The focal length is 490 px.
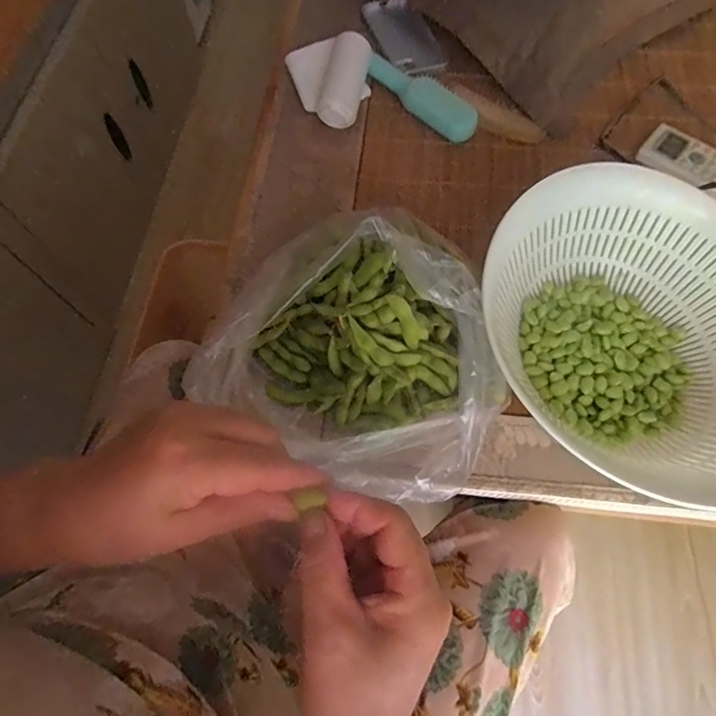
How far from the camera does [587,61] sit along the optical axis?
0.607 m

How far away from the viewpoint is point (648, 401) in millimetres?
425

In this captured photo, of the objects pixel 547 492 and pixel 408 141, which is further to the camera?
pixel 408 141

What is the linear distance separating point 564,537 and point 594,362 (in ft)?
0.518

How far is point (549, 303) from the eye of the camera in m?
0.461

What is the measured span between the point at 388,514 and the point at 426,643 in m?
0.058

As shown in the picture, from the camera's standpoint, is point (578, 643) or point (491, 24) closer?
point (491, 24)

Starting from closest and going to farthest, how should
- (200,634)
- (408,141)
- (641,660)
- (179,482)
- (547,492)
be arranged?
(179,482)
(200,634)
(547,492)
(408,141)
(641,660)

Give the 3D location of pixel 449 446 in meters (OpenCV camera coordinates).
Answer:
(0.075, 0.072, 0.398)

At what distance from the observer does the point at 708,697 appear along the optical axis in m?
0.748

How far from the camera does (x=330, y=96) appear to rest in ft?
1.818

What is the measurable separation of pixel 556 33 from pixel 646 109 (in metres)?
0.142

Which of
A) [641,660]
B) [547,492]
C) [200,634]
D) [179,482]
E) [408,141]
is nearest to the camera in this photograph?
[179,482]

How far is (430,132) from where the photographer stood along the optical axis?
58.5 cm

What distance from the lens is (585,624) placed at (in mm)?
784

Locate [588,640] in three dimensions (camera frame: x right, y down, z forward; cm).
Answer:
(36.7, 44.9, 77.5)

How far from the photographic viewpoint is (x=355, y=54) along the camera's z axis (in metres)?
0.587

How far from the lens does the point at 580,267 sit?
48.1 centimetres

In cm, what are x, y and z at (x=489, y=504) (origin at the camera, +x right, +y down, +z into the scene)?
(12.1, 13.5, 44.9)

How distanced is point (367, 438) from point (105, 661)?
0.221 metres

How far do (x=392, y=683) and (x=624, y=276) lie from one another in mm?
417

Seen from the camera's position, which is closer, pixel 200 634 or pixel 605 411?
pixel 200 634

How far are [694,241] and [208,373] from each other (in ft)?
1.442
